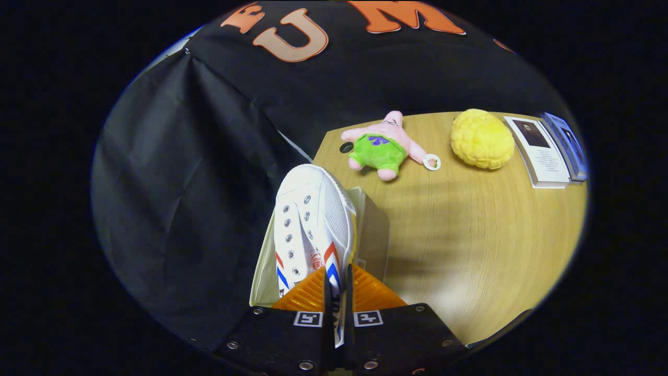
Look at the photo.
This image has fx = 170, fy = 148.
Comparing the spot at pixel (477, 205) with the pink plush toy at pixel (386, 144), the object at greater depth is the pink plush toy at pixel (386, 144).
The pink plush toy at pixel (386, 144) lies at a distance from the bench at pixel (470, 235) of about 11.4 inches.
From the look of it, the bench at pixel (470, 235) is 9.4 inches from the camera.
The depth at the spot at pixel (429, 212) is 12.5 inches.
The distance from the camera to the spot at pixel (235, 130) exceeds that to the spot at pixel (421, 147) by 10.6 inches.
